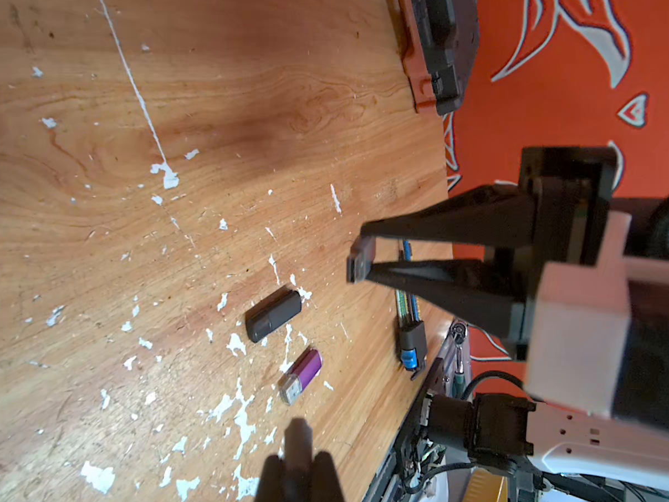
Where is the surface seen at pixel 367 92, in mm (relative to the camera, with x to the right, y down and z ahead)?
(33, -154, 399)

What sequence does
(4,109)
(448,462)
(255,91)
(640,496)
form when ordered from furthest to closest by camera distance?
(640,496)
(448,462)
(255,91)
(4,109)

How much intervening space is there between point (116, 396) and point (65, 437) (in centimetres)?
2.4

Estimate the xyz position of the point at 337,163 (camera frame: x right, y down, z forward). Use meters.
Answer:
(0.001, -0.075, 0.346)

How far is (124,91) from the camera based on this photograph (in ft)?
0.566

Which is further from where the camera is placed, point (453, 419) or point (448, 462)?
point (448, 462)

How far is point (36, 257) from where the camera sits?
140 mm

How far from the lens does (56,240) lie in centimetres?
14.6

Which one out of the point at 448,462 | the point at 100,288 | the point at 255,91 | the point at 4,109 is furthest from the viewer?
the point at 448,462

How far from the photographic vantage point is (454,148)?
0.734m

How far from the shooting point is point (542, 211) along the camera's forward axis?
0.178m

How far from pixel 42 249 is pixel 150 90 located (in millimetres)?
90

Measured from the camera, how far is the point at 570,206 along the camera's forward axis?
0.581ft

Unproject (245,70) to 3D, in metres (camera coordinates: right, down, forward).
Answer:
(-0.060, -0.110, 0.243)

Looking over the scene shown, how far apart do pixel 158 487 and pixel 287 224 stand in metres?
0.176

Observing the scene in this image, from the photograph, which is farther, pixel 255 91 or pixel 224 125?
pixel 255 91

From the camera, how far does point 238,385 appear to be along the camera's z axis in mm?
238

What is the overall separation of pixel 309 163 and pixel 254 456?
210 mm

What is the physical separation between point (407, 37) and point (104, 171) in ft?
1.439

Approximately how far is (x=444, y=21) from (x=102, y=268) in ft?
1.526

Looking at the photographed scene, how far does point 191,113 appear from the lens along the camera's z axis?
0.206m

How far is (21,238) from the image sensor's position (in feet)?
0.446

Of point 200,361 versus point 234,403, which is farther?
point 234,403
